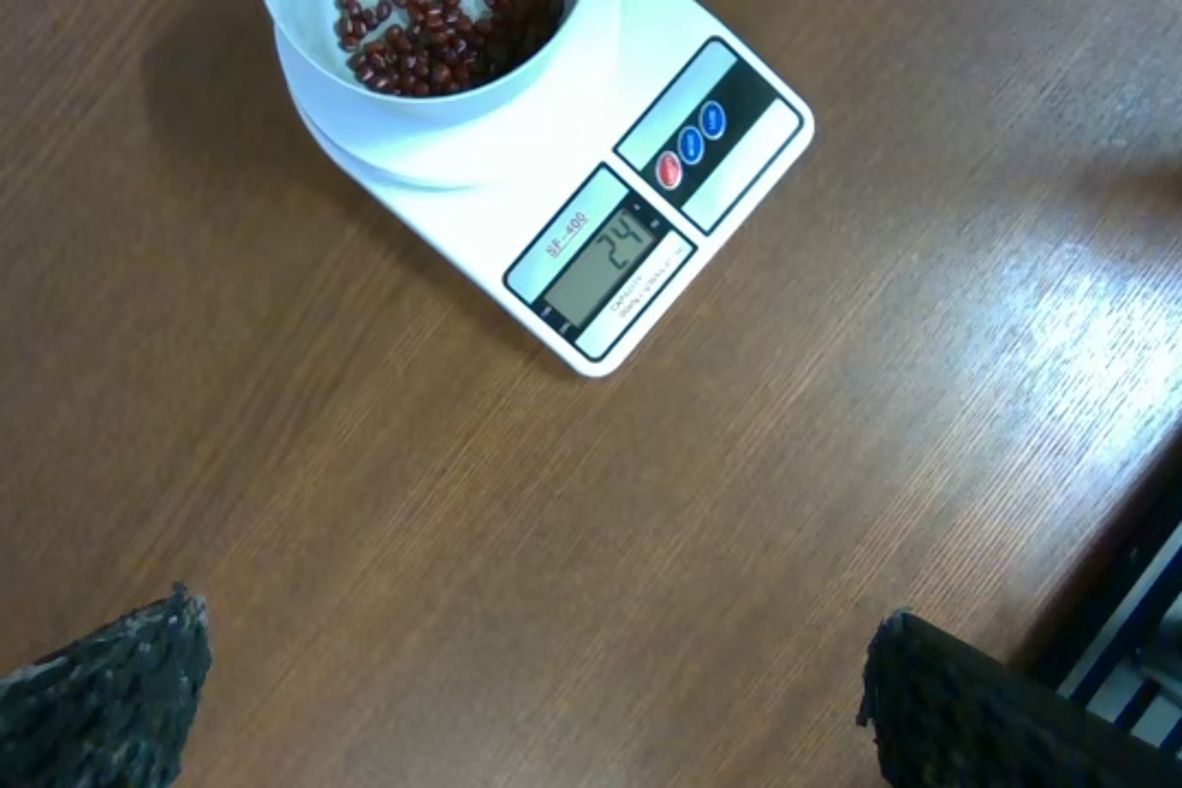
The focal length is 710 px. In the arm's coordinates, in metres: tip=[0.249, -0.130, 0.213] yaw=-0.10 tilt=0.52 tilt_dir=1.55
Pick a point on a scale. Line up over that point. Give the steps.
Scale: pixel (583, 189)
Spot straight below the gripper: (569, 502)
Error right in the image ≈ 0.006 m
Error up in the image ≈ 0.134 m
Image right, in the arm's axes = (cos(yaw), sin(yaw)) = (cos(-0.10), sin(-0.10)) = (0.995, -0.100)
Image up, in the arm's axes = (-sin(yaw), cos(yaw)) = (0.100, 0.995)
Move = error right * image right + error up * image up = 0.006 * (0.995, -0.100) + 0.134 * (0.100, 0.995) = (0.019, 0.133) m
New position = tip + move = (0.249, -0.130) + (0.019, 0.133) = (0.268, 0.003) m
Length of the move = sqrt(0.019^2 + 0.133^2) = 0.134 m
Lined up before the move (within 0.02 m)? 0.134 >= 0.02, so no
